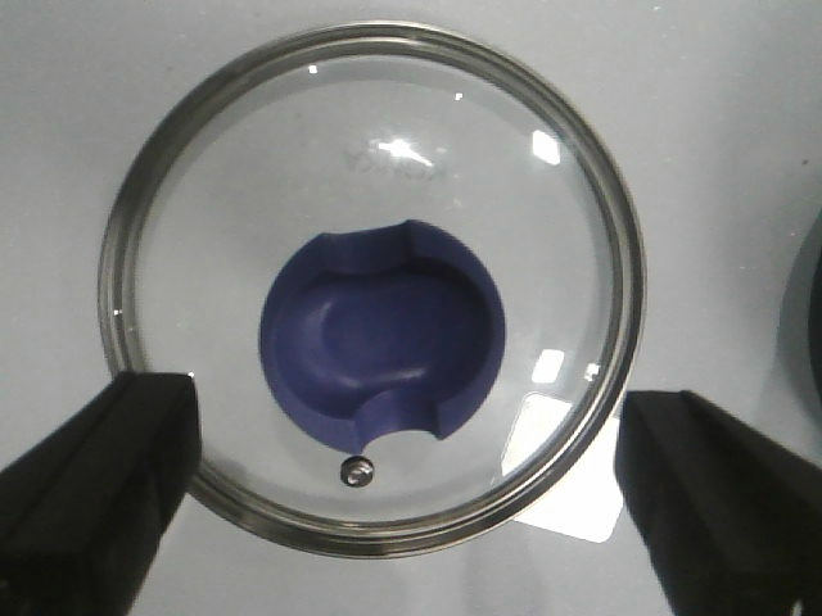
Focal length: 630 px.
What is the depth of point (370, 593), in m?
0.23
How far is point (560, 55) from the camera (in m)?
0.21
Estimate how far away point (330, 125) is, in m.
0.21
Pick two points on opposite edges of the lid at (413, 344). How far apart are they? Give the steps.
Physical size ≈ 17.7 cm
Edge pixels: (229, 64), (522, 509)
Size in pixels = √((522 - 229)² + (509 - 64)²) = 533 px
